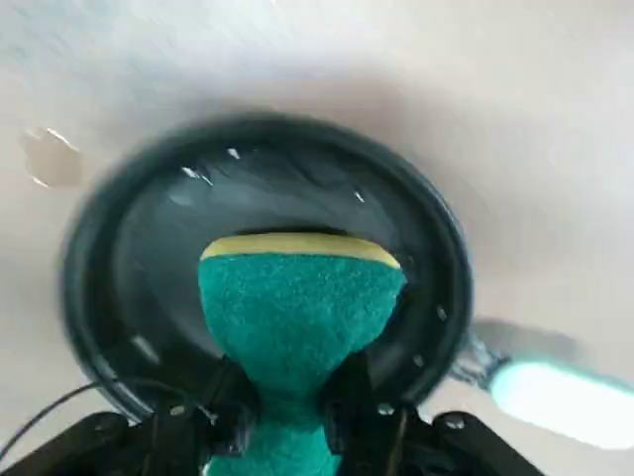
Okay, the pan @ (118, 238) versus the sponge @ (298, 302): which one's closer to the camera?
The sponge
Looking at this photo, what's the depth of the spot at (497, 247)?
~175 mm
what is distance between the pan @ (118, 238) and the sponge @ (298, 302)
~87 mm
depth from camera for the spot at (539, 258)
~178 mm
